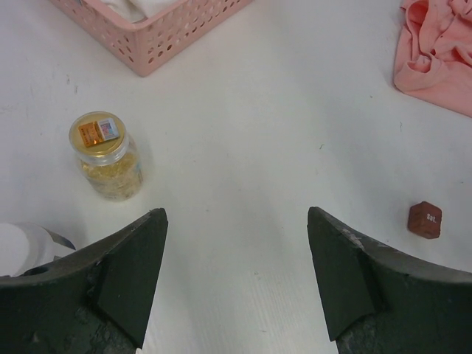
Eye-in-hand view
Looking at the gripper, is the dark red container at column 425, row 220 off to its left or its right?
Right.

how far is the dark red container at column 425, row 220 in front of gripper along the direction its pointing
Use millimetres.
89mm.

